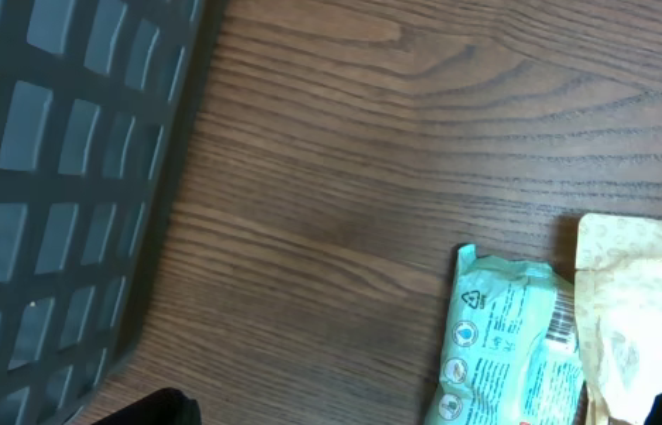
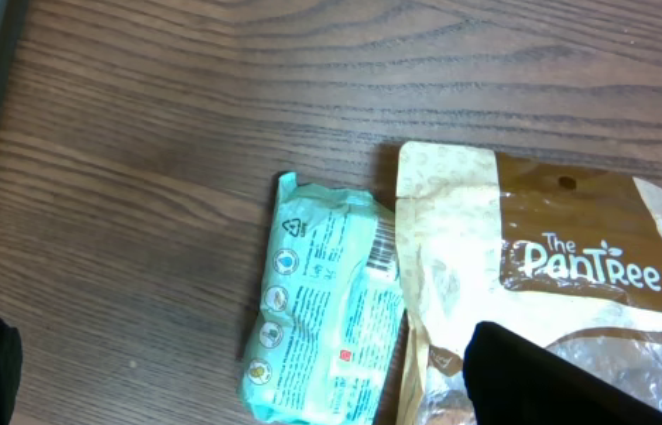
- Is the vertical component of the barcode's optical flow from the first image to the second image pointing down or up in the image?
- Up
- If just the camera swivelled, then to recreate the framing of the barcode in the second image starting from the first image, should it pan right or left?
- Right
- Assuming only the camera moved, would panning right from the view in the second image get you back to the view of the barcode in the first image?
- No
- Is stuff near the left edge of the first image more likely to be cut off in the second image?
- Yes
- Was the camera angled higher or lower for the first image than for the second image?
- Higher
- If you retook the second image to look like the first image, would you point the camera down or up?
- Up
